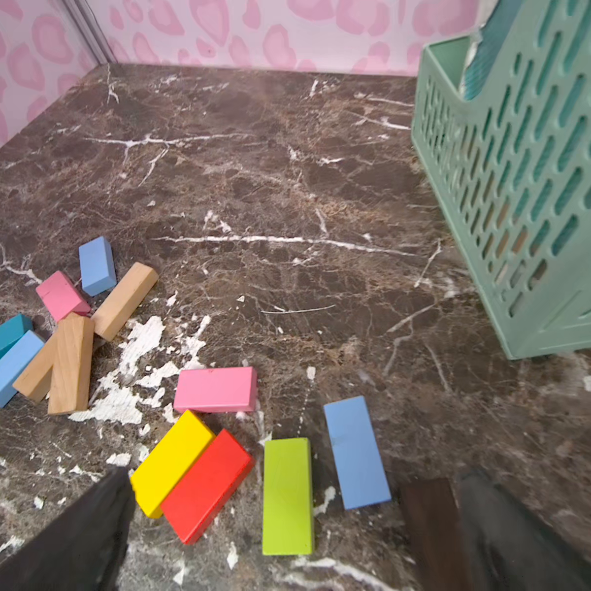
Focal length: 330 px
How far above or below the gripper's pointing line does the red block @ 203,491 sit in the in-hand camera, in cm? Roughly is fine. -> 12 centimetres down
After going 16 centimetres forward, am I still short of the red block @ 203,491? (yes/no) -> no
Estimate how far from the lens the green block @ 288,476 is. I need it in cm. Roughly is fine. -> about 21 centimetres
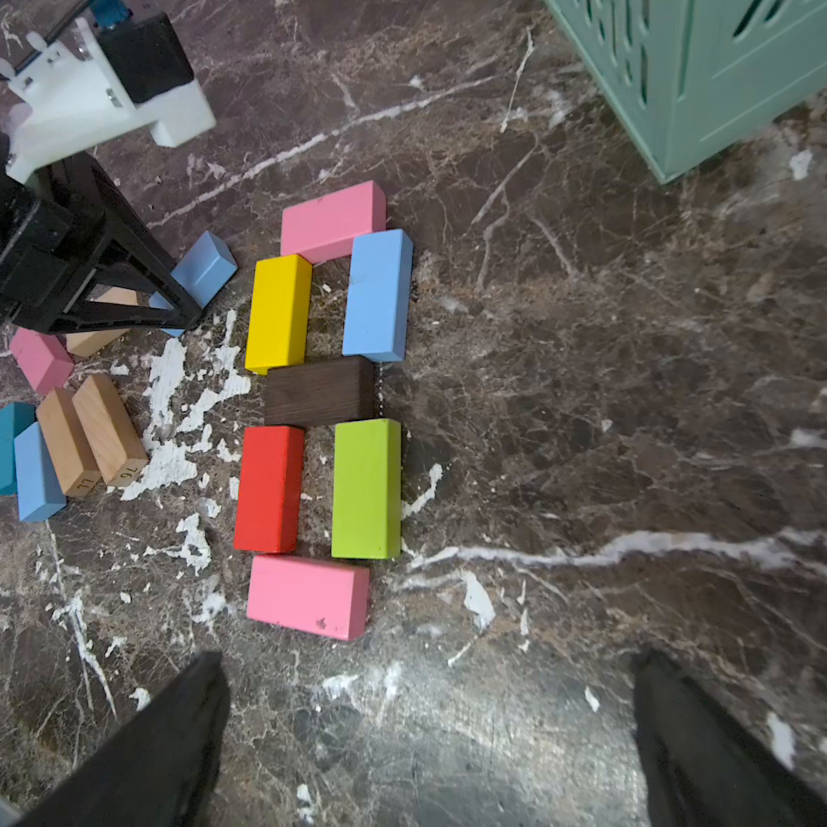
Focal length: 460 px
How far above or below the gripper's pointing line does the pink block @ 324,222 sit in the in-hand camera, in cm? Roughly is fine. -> 6 centimetres up
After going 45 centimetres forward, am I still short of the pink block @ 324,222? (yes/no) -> no
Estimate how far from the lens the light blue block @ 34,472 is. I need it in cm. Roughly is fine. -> about 32 centimetres
